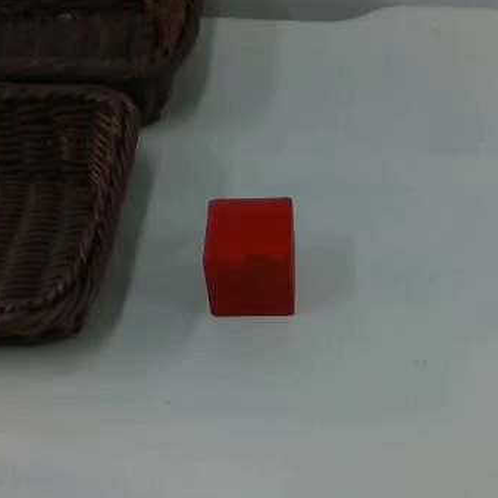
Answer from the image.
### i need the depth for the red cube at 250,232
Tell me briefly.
Roughly 493 millimetres from the viewpoint.

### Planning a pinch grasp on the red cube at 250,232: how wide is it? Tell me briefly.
The red cube at 250,232: about 48 millimetres.

